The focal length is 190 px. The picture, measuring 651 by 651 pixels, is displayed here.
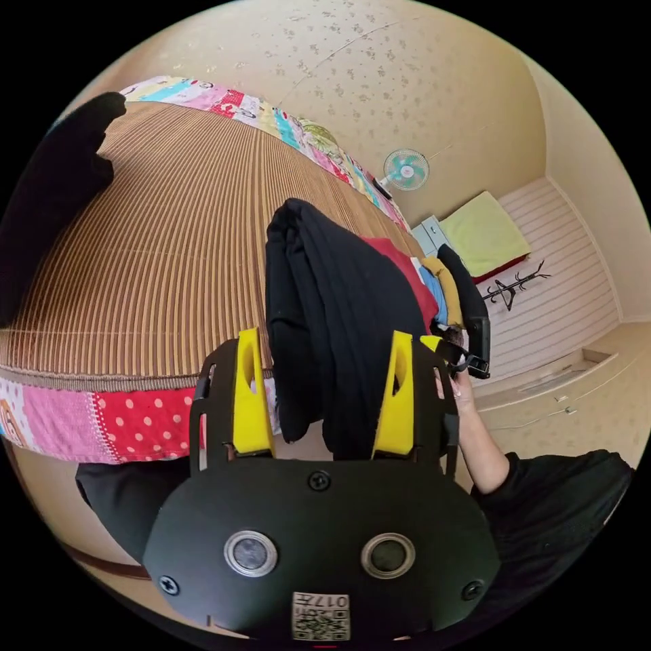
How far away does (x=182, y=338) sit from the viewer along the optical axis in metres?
0.181

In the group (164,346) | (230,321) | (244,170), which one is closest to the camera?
(164,346)

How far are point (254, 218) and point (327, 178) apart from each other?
0.643 m

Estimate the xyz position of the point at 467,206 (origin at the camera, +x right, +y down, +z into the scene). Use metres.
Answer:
(1.888, -1.723, 1.864)

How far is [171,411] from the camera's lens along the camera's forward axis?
0.154m

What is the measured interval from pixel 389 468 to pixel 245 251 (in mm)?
337

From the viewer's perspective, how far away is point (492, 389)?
2.048 m

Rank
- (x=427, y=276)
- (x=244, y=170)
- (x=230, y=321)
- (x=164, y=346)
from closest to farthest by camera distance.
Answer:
(x=164, y=346)
(x=230, y=321)
(x=244, y=170)
(x=427, y=276)

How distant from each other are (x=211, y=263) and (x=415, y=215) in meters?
2.731

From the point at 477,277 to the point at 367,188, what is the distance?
1.943 meters

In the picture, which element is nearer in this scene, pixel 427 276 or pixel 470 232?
pixel 427 276

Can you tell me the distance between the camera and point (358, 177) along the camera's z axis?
1.136 meters

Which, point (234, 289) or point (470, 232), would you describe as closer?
point (234, 289)

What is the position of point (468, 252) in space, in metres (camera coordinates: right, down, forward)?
(1.799, -1.030, 1.958)

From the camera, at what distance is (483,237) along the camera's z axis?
5.845 feet

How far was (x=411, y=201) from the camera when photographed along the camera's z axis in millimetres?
1890

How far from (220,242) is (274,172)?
379 mm

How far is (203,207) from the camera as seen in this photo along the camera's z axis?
0.819 feet

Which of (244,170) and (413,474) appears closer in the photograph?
(413,474)

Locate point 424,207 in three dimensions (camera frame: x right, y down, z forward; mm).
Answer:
(1242, -1626, 2007)

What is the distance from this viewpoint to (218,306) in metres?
0.226

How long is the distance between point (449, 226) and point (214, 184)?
286.6cm

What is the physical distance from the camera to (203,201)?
0.823ft
